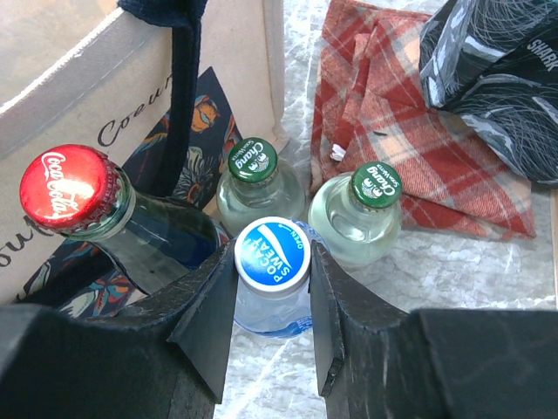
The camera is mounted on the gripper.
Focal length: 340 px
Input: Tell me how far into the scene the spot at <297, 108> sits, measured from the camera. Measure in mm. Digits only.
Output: 388
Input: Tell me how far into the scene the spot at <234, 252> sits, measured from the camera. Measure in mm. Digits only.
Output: 131
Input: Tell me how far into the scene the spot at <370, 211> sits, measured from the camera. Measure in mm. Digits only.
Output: 183
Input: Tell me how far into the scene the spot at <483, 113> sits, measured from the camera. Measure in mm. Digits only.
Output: 272
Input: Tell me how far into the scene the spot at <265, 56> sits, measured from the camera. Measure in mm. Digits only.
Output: 244
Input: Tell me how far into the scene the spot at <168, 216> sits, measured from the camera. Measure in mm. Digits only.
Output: 151
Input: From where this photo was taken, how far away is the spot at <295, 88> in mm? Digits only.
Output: 396
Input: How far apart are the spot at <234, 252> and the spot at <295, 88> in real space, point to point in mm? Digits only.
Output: 309
